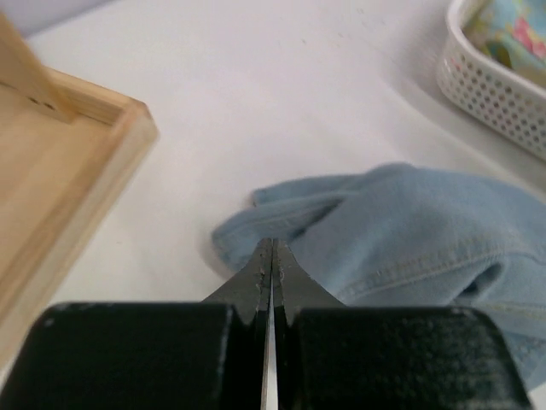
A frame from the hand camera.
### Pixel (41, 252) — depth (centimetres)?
Maybe 27.2 cm.

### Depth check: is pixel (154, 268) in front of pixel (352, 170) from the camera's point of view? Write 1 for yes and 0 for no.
1

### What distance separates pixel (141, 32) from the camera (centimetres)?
It's about 45.0 cm away.

